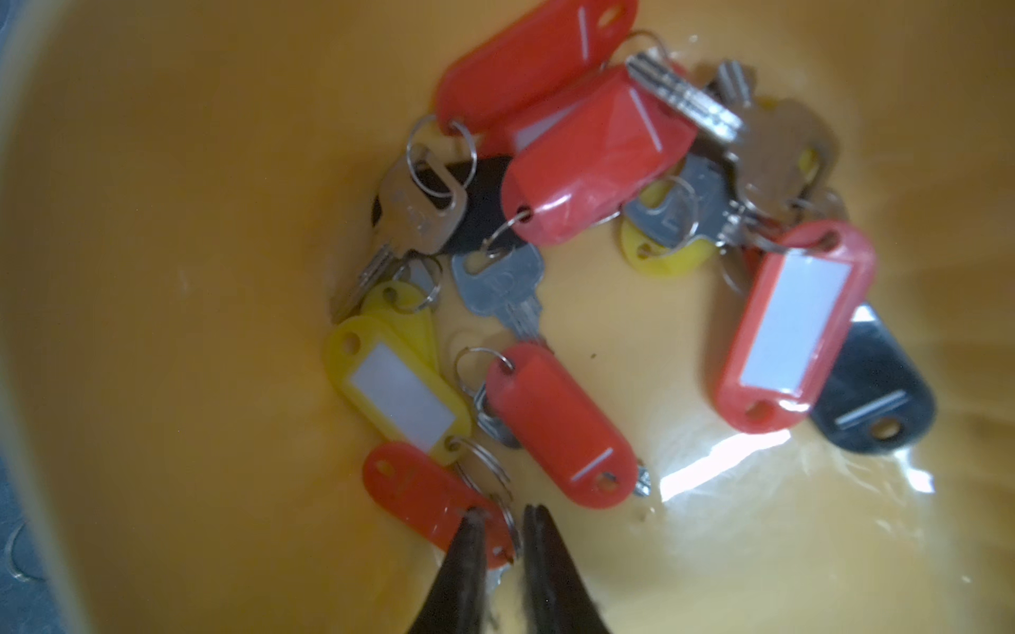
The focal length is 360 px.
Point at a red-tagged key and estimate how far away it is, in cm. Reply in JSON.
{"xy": [809, 291], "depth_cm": 7.9}
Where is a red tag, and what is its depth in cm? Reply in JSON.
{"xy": [410, 485], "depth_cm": 9.9}
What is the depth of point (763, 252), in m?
0.09
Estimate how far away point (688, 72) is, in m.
0.09
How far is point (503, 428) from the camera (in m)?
0.10
